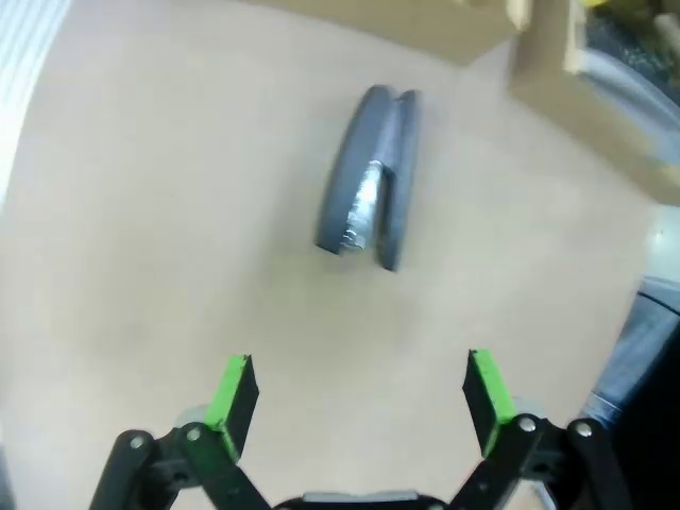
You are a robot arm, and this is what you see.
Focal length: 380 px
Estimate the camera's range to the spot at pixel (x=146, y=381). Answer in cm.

27.6

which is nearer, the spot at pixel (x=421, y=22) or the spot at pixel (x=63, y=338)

spot at pixel (x=421, y=22)

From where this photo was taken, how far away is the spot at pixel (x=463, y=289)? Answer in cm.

29.1

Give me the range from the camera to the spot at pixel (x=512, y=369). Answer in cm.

31.1

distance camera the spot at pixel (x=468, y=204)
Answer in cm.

27.9

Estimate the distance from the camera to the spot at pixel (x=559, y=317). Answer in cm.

30.8

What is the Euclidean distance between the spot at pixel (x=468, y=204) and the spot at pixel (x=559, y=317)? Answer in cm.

14.2

